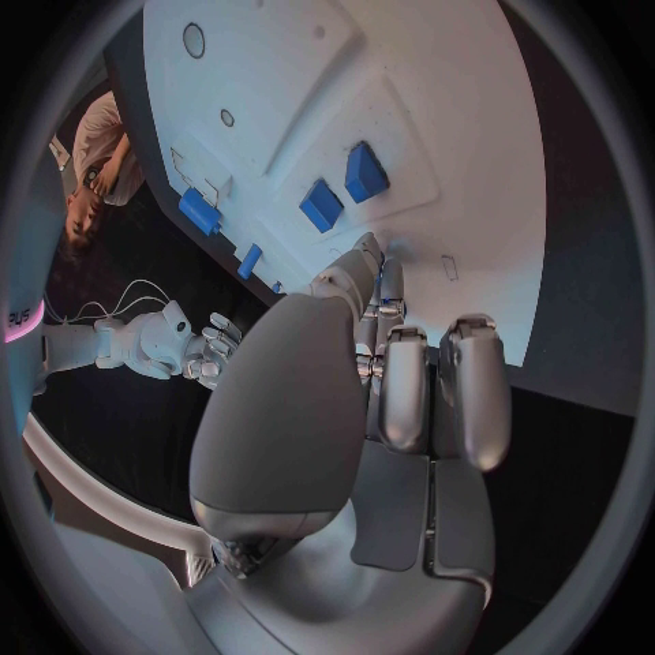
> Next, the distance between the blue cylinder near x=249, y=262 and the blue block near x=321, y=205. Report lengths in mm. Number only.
150
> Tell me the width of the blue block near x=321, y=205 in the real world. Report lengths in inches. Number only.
0.7
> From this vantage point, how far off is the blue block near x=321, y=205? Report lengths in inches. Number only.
3.8
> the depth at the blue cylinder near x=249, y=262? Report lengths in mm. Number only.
213
